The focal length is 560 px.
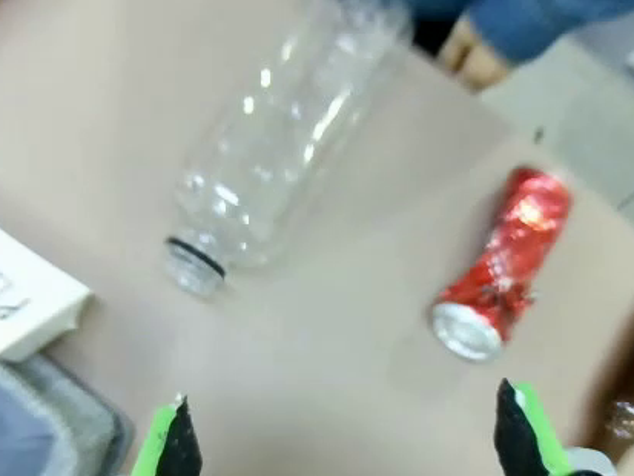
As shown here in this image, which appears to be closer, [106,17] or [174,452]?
[174,452]

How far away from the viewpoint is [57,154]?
36.7 cm

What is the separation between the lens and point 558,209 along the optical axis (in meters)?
0.358

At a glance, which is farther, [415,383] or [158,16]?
[158,16]

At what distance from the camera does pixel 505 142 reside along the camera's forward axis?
0.418 metres

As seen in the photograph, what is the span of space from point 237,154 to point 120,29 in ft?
0.470

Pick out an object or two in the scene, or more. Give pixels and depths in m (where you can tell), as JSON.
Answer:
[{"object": "counter", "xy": [338, 329], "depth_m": 0.362}, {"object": "clear bottle", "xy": [269, 152]}]

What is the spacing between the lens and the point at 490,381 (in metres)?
0.366

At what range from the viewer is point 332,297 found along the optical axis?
36.7 cm

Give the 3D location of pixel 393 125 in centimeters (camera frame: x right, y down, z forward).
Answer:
(5.6, -8.4, 40.7)

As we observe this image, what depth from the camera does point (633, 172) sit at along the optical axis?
1.501 metres

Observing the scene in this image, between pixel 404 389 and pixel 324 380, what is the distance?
5.4 cm

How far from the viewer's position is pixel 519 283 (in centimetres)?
34.7

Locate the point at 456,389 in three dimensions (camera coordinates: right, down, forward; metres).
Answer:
(0.094, 0.101, 0.361)

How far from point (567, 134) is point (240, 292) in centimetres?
142.2

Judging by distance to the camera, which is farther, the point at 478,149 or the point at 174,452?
the point at 478,149

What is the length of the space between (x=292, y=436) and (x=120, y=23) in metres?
0.330

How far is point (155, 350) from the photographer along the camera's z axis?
343 millimetres
